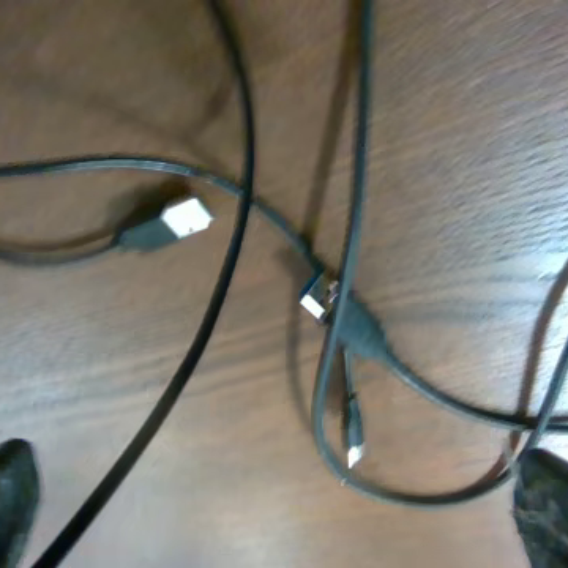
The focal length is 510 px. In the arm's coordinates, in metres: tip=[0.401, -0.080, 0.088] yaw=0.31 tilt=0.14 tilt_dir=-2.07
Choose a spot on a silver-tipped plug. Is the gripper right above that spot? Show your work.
Silver-tipped plug: pixel (182, 213)
Where the gripper would land: (311, 243)
Gap right in the picture ≈ -0.043 m
Gap up in the picture ≈ 0.012 m
Picture right, in the arm's axes = (cos(yaw), sin(yaw)) = (cos(0.31), sin(0.31)) = (0.952, 0.305)
Picture up, in the arm's axes = (-sin(yaw), cos(yaw)) = (-0.305, 0.952)
Move = gap right × picture right + gap up × picture up = -0.043 × (0.952, 0.305) + 0.012 × (-0.305, 0.952) = (-0.045, -0.002) m
Goal = tip + move = (0.401, -0.080) + (-0.045, -0.002) = (0.356, -0.082) m
Distance to move = √((-0.045)² + (-0.002)²) = 0.045 m
Lined up (within 0.02 m)? 0.045 ≥ 0.02, so no
